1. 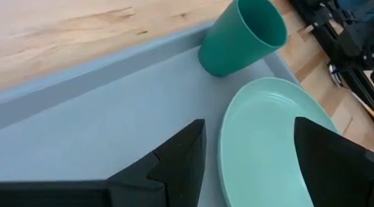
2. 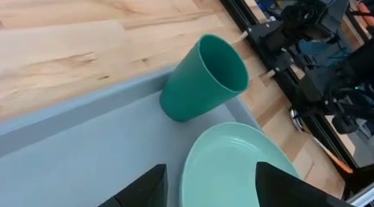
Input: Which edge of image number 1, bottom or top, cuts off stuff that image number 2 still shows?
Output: Top.
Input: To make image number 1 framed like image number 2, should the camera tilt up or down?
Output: Up.
